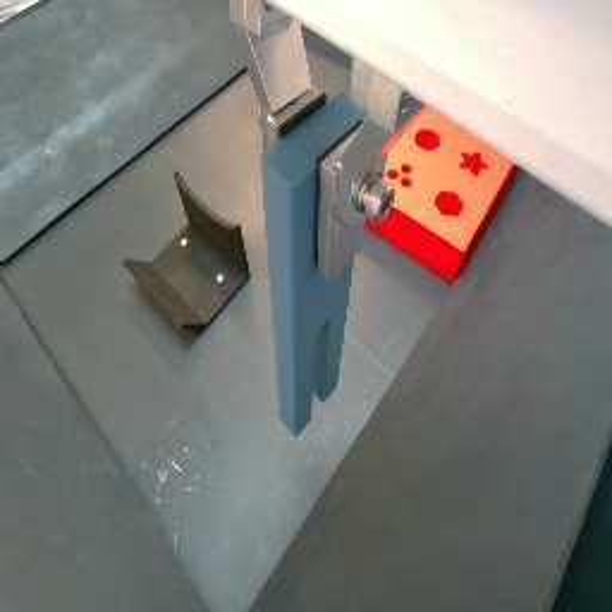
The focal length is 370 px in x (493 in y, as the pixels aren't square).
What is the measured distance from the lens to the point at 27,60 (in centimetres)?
55.3

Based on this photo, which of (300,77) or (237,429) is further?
(237,429)

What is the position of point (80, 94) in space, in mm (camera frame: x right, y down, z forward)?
(-345, -250, 581)

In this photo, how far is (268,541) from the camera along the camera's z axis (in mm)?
353

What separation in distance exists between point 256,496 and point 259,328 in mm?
149

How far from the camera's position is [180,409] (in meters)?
0.418

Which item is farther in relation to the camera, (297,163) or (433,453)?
(433,453)

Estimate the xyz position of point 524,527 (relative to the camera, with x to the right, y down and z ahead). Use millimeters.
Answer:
(130, 96, 213)

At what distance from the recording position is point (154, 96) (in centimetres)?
63.1

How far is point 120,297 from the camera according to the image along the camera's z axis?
49.3cm

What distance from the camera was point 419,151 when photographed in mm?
504

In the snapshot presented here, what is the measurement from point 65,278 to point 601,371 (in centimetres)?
59.2

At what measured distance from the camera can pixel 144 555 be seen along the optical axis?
331mm

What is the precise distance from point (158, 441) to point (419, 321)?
1.035ft

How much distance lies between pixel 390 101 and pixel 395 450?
28.0 cm

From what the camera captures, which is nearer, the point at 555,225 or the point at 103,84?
the point at 555,225

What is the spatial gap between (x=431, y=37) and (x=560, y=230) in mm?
395

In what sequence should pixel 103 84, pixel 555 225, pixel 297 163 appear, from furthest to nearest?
1. pixel 103 84
2. pixel 555 225
3. pixel 297 163

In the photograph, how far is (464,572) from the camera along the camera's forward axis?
0.718ft

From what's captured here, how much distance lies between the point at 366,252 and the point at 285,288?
0.374 meters

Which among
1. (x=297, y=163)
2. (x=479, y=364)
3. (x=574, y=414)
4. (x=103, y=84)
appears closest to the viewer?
(x=297, y=163)

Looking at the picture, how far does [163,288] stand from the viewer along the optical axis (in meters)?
0.467

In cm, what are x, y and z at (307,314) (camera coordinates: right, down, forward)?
(0.3, 0.3, 15.5)
